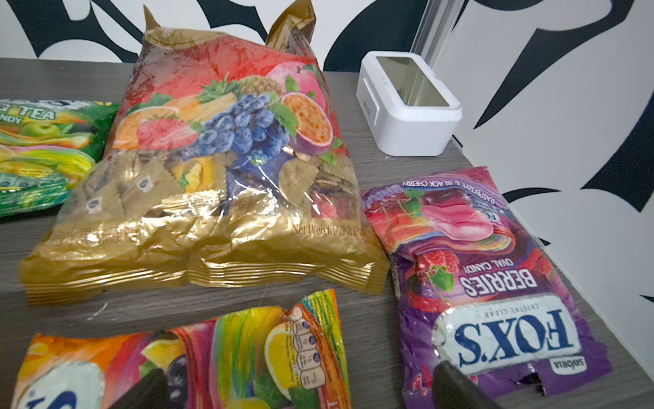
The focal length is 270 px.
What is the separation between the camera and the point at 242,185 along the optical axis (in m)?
0.153

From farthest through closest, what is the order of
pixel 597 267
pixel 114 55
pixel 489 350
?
pixel 114 55, pixel 597 267, pixel 489 350

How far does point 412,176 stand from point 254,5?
0.287 metres

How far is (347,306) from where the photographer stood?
6.79 inches

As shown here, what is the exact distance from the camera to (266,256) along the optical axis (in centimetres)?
15.9

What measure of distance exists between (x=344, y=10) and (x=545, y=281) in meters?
0.381

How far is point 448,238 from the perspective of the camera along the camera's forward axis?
17.8 cm

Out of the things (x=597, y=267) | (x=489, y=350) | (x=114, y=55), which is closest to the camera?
(x=489, y=350)

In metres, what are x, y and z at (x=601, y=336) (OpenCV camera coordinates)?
(0.181, 0.083, 0.192)

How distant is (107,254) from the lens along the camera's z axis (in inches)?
5.31

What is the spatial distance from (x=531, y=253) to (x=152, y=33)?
34.0 cm

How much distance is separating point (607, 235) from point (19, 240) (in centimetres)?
45.7

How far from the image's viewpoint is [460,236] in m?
0.182

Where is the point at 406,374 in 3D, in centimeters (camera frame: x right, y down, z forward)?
(4.1, 8.3, 14.1)

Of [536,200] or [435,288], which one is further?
[536,200]

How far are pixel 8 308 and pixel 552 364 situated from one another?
304mm

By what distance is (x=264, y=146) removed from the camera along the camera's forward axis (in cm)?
16.3

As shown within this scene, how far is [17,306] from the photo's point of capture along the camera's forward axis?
0.134 m

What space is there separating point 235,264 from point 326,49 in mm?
360

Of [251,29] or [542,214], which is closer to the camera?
[542,214]

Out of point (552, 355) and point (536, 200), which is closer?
point (552, 355)

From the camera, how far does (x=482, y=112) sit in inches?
14.64

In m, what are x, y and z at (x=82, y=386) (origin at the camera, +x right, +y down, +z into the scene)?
(-0.101, 0.070, 0.100)
